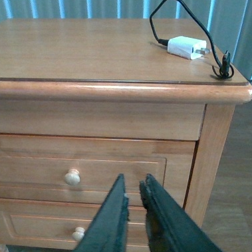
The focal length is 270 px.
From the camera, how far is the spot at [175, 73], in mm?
Looks like 355 millimetres.
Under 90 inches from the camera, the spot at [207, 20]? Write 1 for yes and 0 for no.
1
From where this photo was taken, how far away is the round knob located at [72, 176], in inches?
The camera is 16.0 inches from the round knob located at [72, 176].
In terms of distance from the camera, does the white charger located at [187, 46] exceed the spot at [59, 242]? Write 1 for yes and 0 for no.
0
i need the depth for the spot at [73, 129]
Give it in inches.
Looks like 14.9 inches.
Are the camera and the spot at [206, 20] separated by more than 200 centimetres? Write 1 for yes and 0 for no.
0
